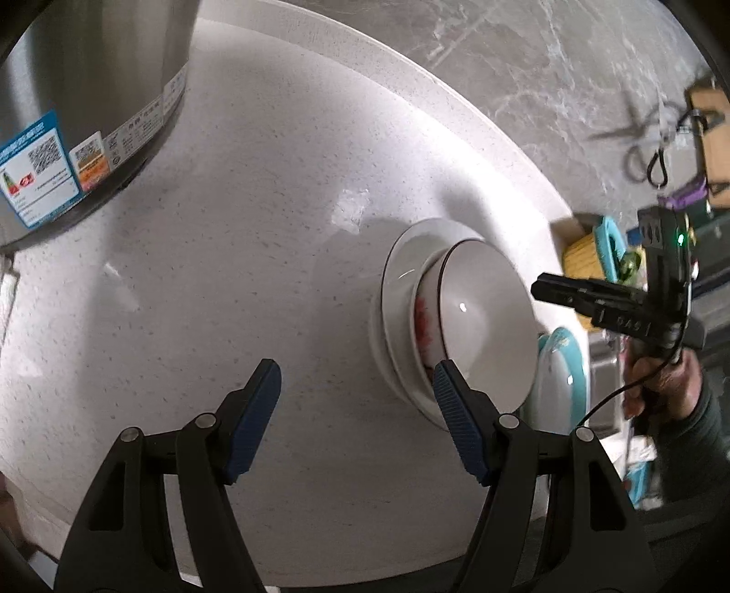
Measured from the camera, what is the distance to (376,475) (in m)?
0.204

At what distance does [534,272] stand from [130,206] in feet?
1.844

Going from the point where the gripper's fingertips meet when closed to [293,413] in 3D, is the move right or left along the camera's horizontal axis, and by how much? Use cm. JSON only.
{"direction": "left", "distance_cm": 4.8}

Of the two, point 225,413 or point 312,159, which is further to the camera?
point 312,159

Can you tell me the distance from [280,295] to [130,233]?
0.437ft

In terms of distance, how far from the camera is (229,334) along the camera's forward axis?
18.5 cm

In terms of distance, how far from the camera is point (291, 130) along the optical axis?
0.261 meters

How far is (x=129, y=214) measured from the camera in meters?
0.161

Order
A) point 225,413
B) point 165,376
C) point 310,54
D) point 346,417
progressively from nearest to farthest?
point 225,413
point 165,376
point 346,417
point 310,54

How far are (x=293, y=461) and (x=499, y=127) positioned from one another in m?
0.571

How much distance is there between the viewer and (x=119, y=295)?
147 mm

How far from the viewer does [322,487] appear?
18.1cm

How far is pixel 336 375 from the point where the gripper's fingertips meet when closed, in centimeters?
9.2

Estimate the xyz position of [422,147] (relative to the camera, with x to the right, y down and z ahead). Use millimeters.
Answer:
(91, -217, 367)

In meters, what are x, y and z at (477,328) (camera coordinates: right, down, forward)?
(0.104, 0.029, 0.237)

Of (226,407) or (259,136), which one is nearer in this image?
(226,407)

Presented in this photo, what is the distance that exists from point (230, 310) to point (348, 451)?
0.141 m

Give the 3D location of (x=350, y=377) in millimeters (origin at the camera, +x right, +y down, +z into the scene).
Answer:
(-8, 65, 222)

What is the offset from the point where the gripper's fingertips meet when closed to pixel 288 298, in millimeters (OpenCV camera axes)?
(-55, -33, 85)

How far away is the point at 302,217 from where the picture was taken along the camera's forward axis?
0.241 m

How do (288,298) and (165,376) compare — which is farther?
(288,298)

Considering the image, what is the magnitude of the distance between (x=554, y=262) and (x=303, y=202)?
1.766ft

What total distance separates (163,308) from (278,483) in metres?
0.150

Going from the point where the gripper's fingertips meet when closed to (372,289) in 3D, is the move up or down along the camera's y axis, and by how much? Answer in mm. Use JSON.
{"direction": "up", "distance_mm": 40}

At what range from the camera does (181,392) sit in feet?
0.510

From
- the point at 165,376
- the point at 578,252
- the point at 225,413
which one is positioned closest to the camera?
the point at 225,413

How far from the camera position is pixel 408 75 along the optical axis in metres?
0.349
